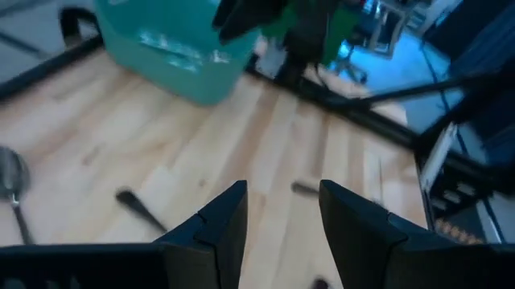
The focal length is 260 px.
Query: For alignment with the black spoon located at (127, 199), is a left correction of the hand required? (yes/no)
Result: Yes
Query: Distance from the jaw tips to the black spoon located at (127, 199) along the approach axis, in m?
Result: 0.201
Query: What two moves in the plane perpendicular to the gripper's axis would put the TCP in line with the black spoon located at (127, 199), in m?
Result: left by 0.186, down by 0.127
